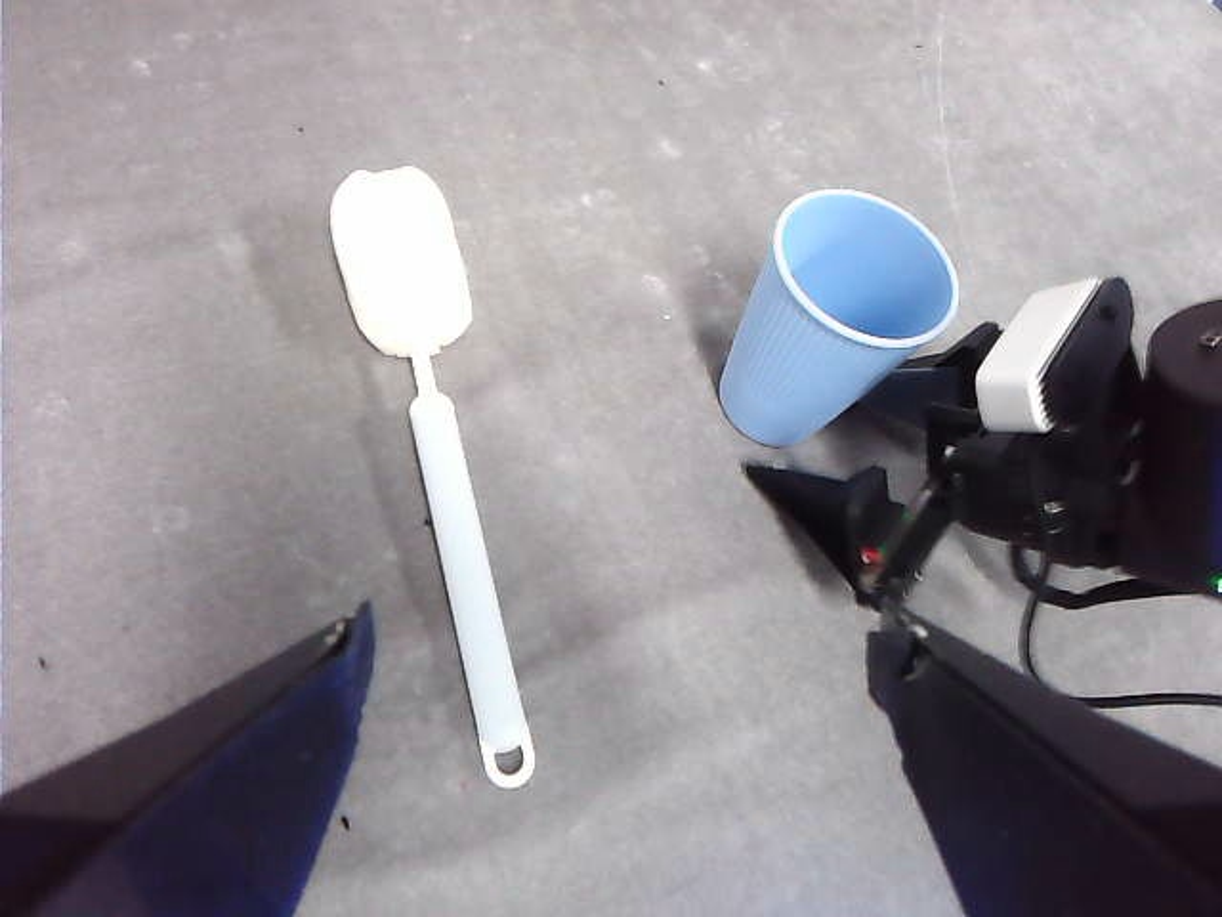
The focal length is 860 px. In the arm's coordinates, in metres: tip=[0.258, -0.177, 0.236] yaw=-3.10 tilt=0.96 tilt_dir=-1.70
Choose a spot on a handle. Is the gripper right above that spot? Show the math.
Handle: at (503, 730)
Going straight down, the gripper lands at: (486, 865)
Offset right in the image ≈ 0.001 m
Offset up in the image ≈ 0.045 m
Image right, in the arm's axes = (cos(yaw), sin(yaw)) = (cos(-3.10), sin(-3.10)) = (-0.999, -0.042)
Image up, in the arm's axes = (-sin(yaw), cos(yaw)) = (0.042, -0.999)
Move = offset right · image right + offset up · image up = 0.001 · (-0.999, -0.042) + 0.045 · (0.042, -0.999) = (0.001, -0.045) m
New position = tip + move = (0.258, -0.177) + (0.001, -0.045) = (0.259, -0.222) m
Length of the move = √(0.001² + (-0.045)²) = 0.045 m
Lined up (within 0.02 m)? 0.045 ≥ 0.02, so no
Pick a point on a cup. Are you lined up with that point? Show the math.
Cup: at (854, 291)
Going straight down, the gripper lands at: (486, 865)
Offset right in the image ≈ 0.148 m
Offset up in the image ≈ 0.245 m
Image right, in the arm's axes = (cos(yaw), sin(yaw)) = (cos(-3.10), sin(-3.10)) = (-0.999, -0.042)
Image up, in the arm's axes = (-sin(yaw), cos(yaw)) = (0.042, -0.999)
Move = offset right · image right + offset up · image up = 0.148 · (-0.999, -0.042) + 0.245 · (0.042, -0.999) = (-0.138, -0.251) m
New position = tip + move = (0.258, -0.177) + (-0.138, -0.251) = (0.120, -0.428) m
Length of the move = √((-0.138)² + (-0.251)²) = 0.286 m
Lined up (within 0.02 m)? 0.286 ≥ 0.02, so no
